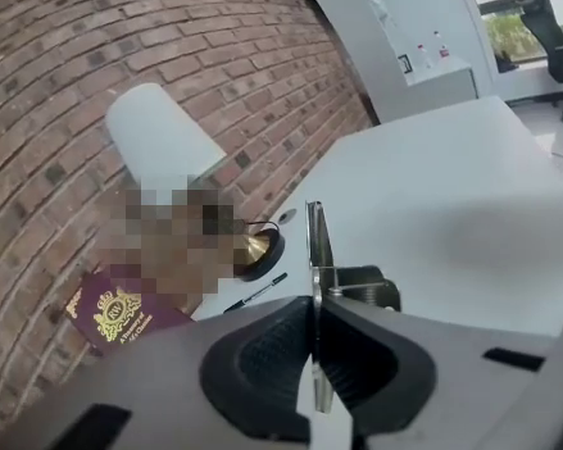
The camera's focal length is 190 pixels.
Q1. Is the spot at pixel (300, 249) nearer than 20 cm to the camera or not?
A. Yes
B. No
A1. B

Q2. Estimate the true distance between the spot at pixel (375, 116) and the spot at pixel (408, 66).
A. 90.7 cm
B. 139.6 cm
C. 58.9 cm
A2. C

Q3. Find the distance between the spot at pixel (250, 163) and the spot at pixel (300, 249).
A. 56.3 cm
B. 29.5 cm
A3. B

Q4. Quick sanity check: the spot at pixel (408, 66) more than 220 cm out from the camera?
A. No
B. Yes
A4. A

